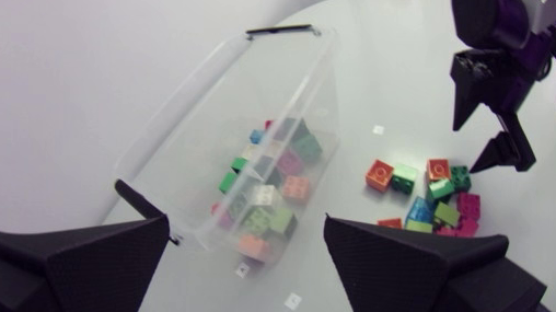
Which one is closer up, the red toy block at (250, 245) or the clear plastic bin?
Looks like the red toy block.
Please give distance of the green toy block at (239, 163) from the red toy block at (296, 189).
About 5.4in apart.
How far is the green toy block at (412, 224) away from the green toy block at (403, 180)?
Just about 2.4in.
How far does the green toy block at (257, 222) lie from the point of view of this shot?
8.9in, roughly.
